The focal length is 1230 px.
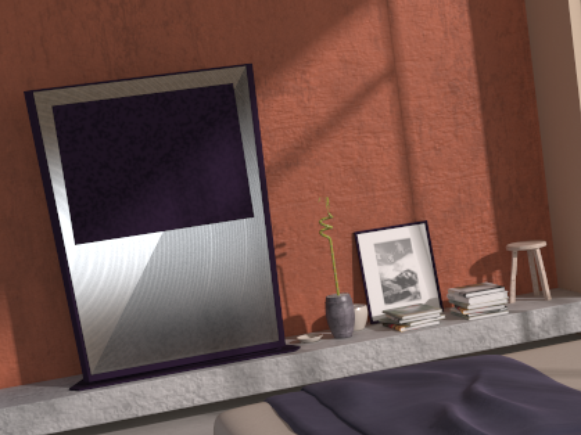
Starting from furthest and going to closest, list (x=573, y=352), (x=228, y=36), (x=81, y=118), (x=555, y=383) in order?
(x=228, y=36)
(x=81, y=118)
(x=573, y=352)
(x=555, y=383)

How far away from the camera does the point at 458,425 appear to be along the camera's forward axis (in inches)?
129

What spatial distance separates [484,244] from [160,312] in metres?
2.11

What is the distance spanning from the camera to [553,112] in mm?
7287

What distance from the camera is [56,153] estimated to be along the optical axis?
6468 millimetres

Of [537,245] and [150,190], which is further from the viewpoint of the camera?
[537,245]

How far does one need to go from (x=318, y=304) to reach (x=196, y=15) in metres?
1.80

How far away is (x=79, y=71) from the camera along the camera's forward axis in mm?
6884

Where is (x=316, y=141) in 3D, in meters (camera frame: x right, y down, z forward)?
(0.16, -0.44, 7.20)

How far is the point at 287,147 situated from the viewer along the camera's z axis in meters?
7.16

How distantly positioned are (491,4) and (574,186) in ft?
3.98

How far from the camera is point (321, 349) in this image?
262 inches

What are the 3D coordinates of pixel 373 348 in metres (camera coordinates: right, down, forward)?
(0.46, 0.72, 6.73)

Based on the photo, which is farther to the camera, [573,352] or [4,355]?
[4,355]

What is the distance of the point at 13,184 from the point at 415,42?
2.47 metres

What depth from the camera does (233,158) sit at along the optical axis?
667 cm

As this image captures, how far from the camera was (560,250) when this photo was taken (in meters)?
7.47

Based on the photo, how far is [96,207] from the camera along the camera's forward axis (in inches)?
256

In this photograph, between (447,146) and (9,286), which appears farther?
(447,146)

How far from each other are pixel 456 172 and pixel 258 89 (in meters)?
1.31

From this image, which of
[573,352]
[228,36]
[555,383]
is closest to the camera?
[555,383]

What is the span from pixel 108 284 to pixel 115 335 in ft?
0.90

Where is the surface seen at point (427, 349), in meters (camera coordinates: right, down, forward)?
(0.76, 0.74, 6.80)
